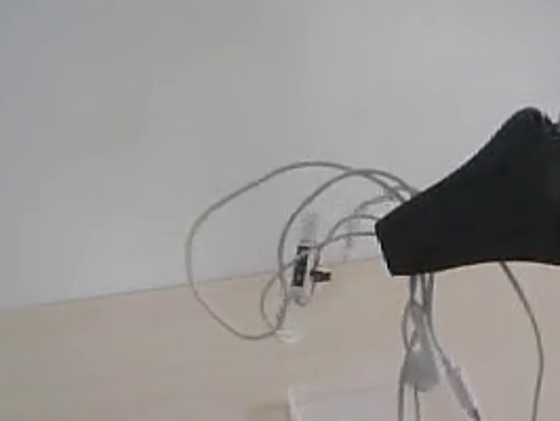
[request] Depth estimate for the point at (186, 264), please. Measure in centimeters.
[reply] 77.4 centimeters, roughly.
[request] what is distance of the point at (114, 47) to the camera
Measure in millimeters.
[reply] 678 millimeters, roughly.
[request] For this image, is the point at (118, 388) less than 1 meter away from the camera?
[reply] Yes.
